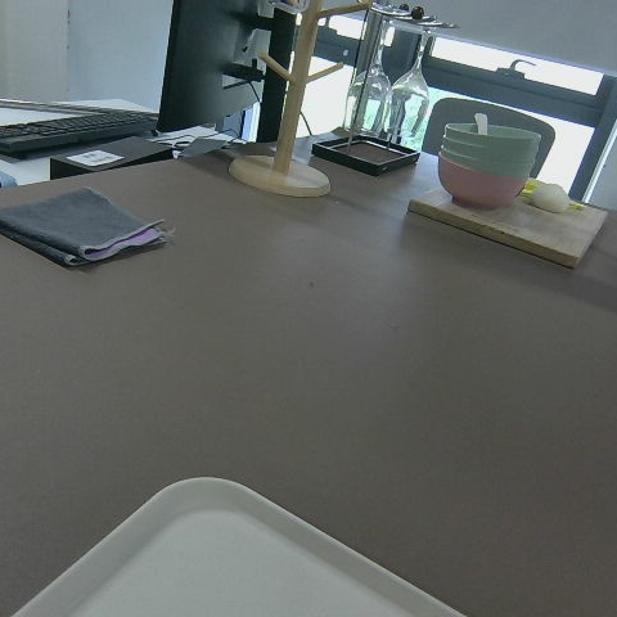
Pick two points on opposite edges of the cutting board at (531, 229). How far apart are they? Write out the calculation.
True size ≈ 25.0 cm
Edges: (419, 214), (592, 238)
Size in pixels = √((592 − 419)² + (238 − 214)²) = 175 px
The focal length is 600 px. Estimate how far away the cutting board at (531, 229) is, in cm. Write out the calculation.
Distance = focal length × true size / size in pixels = 600 × 25.0 / 175 = 85.7 cm
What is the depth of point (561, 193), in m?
0.93
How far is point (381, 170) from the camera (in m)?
1.01
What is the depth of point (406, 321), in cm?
54.6
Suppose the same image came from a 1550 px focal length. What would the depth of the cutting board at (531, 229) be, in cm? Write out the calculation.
Distance = focal length × true size / size in pixels = 1550 × 25.0 / 175 = 221.4 cm
